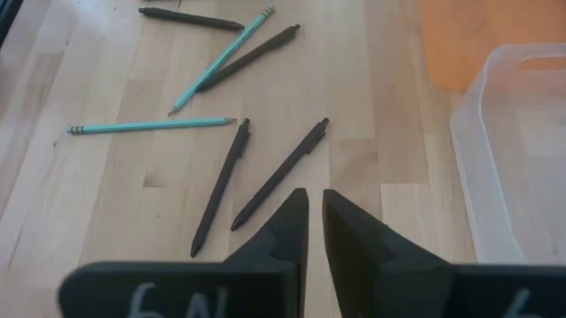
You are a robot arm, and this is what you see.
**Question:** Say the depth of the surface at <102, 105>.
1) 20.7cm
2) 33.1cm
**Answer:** 2)

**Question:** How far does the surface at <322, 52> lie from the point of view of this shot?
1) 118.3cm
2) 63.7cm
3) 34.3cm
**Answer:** 3)

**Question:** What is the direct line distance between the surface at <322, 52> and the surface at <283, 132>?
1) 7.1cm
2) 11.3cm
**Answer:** 2)

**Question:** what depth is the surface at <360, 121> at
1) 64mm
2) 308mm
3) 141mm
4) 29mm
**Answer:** 2)

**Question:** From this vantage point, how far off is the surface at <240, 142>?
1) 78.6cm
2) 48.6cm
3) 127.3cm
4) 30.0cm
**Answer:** 4)

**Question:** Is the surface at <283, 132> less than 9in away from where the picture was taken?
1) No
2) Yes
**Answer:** 1)

